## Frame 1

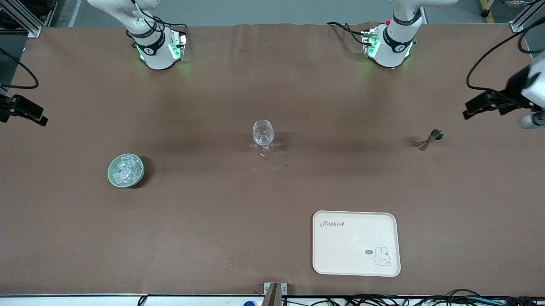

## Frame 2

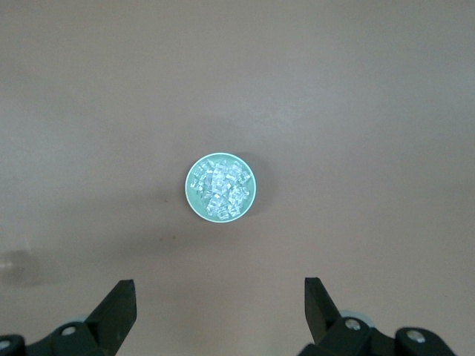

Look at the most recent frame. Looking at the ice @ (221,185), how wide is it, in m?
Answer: 0.110
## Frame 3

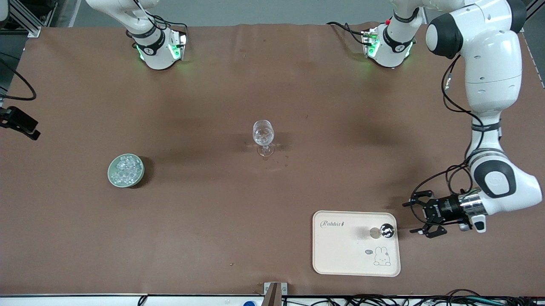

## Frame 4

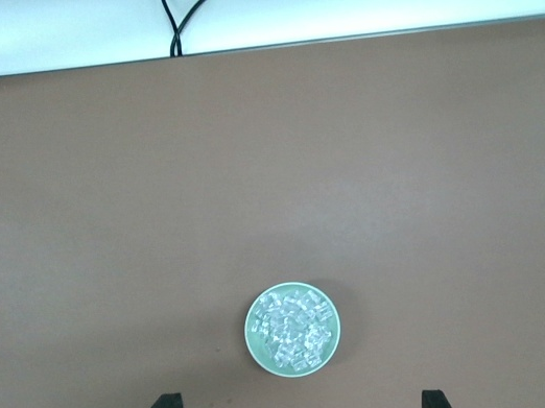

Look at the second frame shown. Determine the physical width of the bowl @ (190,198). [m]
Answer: 0.138
